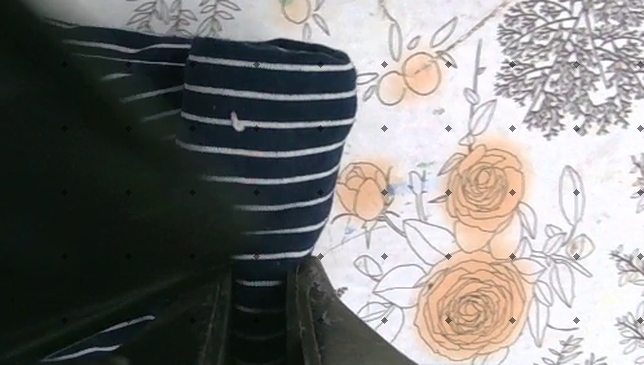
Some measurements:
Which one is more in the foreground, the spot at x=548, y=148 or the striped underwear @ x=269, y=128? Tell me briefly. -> the striped underwear @ x=269, y=128
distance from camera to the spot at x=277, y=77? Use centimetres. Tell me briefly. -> I'd say 12.3 cm.
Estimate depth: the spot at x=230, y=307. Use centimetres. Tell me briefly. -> It's 9.8 cm away.
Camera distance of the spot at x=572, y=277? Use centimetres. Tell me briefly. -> It's about 19.5 cm away.
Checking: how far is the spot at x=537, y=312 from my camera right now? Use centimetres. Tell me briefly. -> Roughly 19.6 cm from the viewpoint.
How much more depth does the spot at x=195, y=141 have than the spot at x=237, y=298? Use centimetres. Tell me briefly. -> Just about 2.3 cm.
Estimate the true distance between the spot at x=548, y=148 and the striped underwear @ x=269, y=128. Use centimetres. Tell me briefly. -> approx 10.2 cm
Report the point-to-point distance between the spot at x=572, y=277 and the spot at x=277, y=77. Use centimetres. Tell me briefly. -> Estimated: 13.2 cm.
